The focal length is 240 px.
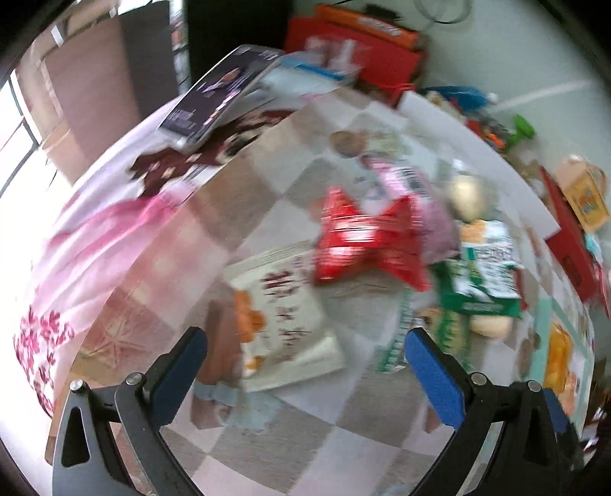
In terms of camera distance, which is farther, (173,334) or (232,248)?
(232,248)

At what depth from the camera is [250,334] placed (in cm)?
13.3

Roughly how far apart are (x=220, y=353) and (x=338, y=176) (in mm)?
183

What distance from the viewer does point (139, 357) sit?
0.382 feet

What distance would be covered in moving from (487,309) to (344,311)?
0.12m

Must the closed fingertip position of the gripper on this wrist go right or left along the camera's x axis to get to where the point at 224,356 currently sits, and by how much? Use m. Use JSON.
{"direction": "left", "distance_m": 0.052}

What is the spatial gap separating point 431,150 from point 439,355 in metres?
0.30

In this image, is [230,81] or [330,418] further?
[230,81]

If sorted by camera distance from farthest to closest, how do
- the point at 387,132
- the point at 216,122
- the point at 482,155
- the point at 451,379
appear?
1. the point at 482,155
2. the point at 387,132
3. the point at 216,122
4. the point at 451,379

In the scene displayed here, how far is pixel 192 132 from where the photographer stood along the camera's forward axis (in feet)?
0.64

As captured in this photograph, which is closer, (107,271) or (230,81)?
(107,271)

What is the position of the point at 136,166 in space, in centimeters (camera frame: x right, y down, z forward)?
(-17.6, -10.0, 18.4)

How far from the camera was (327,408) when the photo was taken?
0.14 m

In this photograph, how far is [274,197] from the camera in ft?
0.62

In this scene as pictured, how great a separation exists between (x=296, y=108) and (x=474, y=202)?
0.780ft

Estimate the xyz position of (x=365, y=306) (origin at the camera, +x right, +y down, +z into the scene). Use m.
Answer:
(0.046, 0.033, 0.169)

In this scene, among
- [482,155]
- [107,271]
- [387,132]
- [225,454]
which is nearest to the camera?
[225,454]

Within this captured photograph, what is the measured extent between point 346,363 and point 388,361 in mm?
33

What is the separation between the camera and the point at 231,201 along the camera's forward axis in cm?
16.5

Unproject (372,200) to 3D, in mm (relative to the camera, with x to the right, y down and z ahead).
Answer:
(65, -59, 210)

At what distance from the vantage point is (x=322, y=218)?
0.19 metres

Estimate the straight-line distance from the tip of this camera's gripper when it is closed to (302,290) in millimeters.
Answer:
24

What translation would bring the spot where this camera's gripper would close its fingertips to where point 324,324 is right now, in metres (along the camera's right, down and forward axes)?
(0.013, 0.005, 0.017)

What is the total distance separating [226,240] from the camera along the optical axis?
16.2 cm

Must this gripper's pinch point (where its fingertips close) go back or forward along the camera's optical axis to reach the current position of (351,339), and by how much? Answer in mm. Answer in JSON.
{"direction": "forward", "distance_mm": 27}

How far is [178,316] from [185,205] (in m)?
0.07

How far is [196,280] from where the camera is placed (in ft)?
0.48
